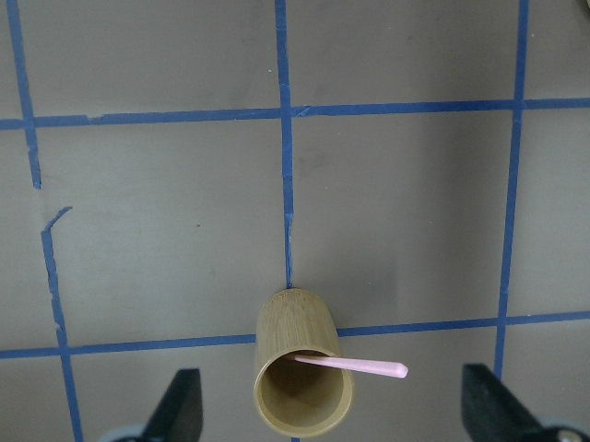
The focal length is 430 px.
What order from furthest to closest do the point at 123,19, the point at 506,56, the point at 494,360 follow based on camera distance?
1. the point at 494,360
2. the point at 506,56
3. the point at 123,19

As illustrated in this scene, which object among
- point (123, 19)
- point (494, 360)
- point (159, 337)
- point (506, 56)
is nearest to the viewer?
point (123, 19)

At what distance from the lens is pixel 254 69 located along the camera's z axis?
0.406 metres

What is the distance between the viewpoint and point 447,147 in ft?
1.429

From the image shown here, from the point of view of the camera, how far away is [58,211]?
1.382 ft

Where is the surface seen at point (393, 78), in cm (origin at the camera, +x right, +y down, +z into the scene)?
(9.1, -13.7, 41.7)

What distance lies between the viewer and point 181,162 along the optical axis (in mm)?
420

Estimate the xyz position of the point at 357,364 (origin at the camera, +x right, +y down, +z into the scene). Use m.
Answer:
(0.039, 0.101, 0.295)

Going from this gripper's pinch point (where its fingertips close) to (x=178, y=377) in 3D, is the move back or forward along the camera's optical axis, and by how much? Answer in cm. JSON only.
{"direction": "back", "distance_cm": 2.3}

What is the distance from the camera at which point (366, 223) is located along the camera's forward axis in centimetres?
44.7

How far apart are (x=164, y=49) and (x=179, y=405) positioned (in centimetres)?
36.1

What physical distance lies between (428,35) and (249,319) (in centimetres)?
34.1

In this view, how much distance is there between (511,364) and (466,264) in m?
0.139

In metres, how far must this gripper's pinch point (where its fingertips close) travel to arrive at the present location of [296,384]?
0.270

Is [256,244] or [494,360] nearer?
[256,244]

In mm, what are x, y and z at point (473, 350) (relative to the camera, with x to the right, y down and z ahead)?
(198, 152, 487)

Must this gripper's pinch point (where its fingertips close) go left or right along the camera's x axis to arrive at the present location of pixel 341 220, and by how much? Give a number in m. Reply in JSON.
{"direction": "right", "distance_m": 0.032}

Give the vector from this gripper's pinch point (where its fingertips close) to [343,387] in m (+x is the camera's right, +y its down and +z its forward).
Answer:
(0.026, 0.085, 0.205)

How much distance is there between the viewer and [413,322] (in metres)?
0.475

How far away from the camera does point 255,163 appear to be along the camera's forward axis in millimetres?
425

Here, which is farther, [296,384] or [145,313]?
[145,313]

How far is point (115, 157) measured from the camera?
16.32 inches

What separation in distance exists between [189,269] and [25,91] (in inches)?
8.96

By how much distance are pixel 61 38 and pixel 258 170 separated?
216mm

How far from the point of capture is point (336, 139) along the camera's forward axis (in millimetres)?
426

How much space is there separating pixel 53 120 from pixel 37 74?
0.141ft
